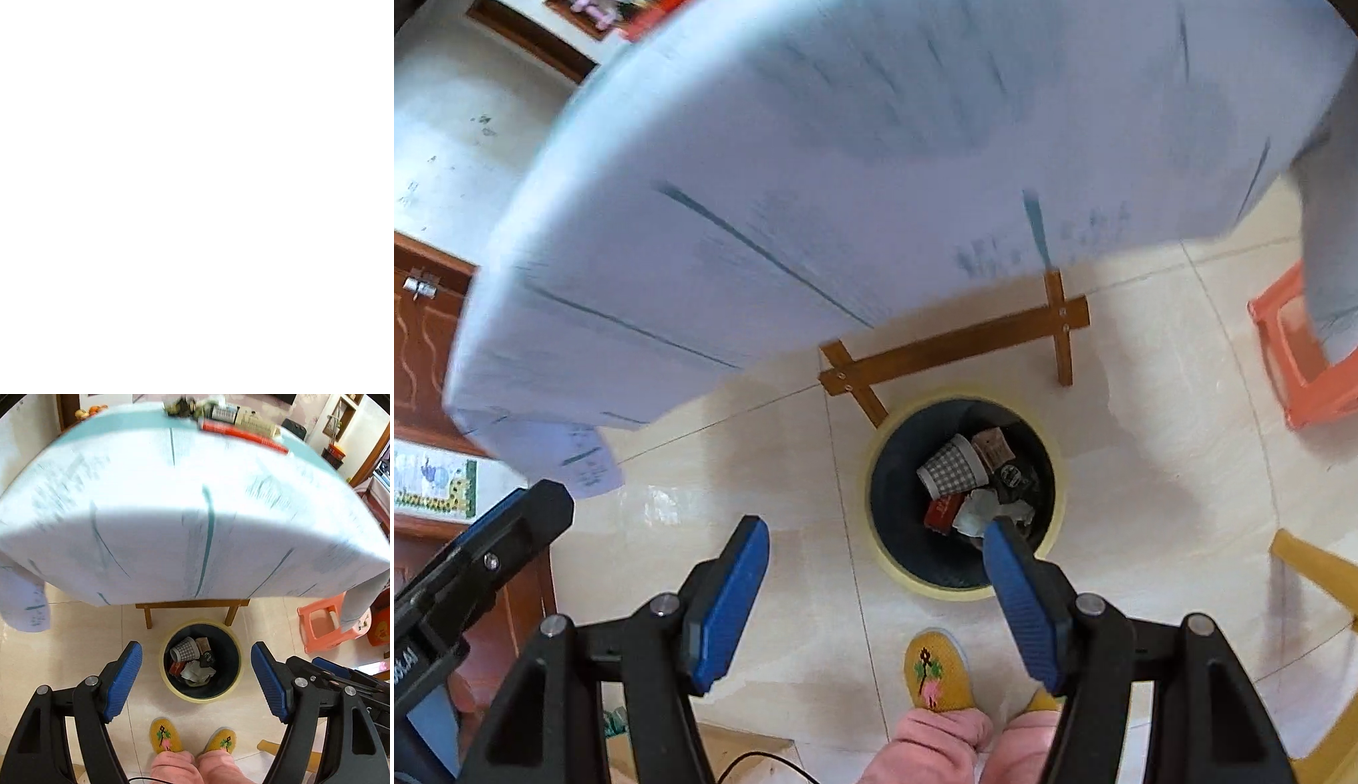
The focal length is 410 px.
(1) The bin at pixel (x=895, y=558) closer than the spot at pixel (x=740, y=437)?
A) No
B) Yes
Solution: B
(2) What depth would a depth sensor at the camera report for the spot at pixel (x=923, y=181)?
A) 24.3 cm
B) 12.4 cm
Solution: B
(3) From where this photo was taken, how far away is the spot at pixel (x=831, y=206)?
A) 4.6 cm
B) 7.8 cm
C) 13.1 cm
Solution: C
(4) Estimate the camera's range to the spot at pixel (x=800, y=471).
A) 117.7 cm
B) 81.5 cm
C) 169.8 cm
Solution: B
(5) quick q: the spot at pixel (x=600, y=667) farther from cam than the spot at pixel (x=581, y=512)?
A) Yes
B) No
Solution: B
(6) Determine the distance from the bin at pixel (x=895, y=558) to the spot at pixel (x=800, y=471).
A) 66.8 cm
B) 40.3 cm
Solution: B
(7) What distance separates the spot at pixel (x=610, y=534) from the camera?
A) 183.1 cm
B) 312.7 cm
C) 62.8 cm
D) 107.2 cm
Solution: D
